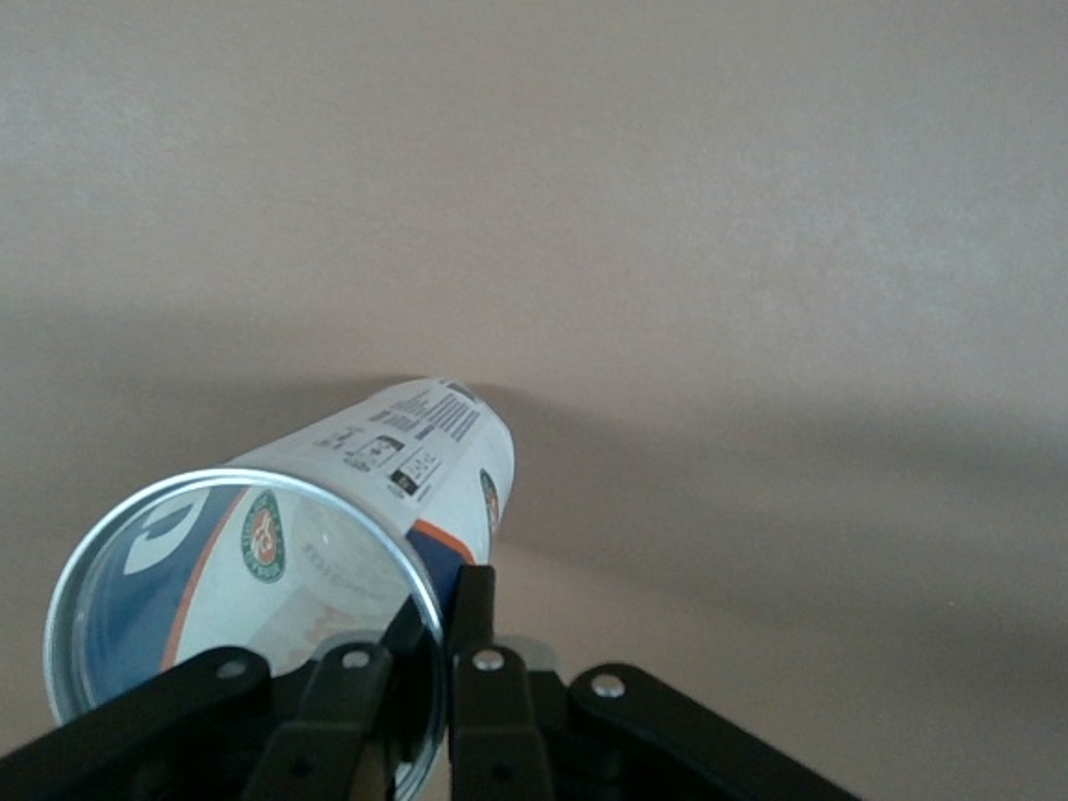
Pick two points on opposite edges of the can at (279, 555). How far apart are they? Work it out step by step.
True span ≈ 6.9 cm
Edges: (105, 517), (451, 594)
Span in the image = √((451 − 105)² + (594 − 517)²) = 354 px
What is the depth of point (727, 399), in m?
0.35
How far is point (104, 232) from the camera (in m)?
0.34
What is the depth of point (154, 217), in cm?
33.8
